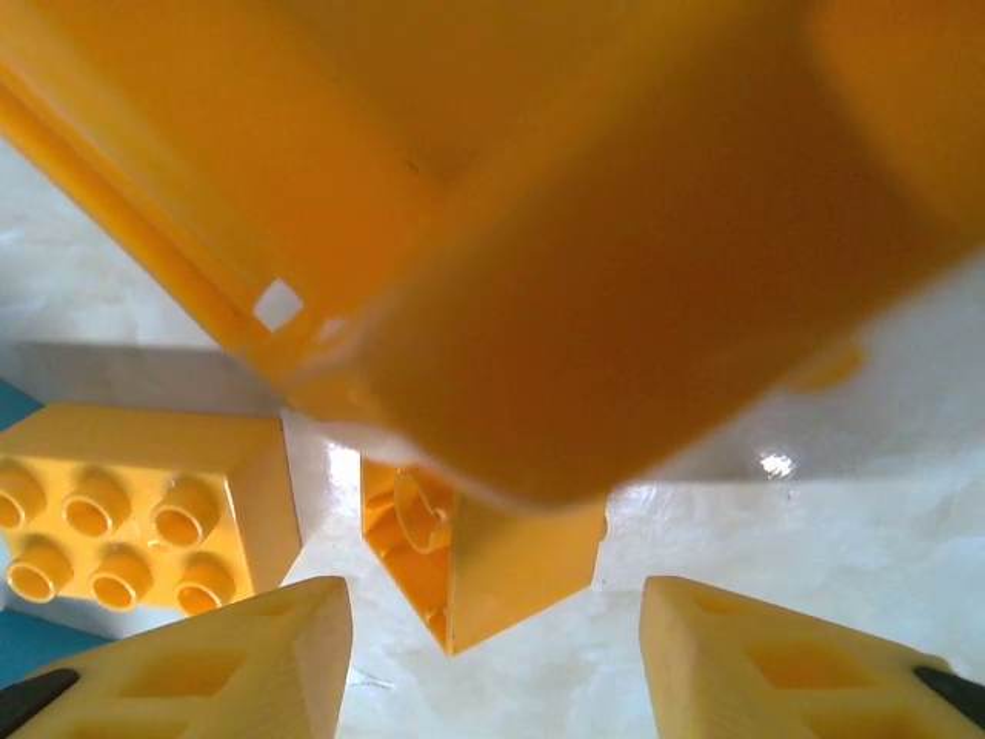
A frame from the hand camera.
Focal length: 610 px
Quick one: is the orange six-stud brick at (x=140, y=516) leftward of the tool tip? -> Yes.
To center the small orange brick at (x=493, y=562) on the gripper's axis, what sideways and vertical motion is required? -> Left by 0.1 centimetres, then up by 1.2 centimetres.
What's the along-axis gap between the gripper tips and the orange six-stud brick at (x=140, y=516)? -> Roughly 1.3 centimetres.
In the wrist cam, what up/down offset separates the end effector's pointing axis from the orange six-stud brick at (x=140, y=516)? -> Up by 0.7 centimetres.
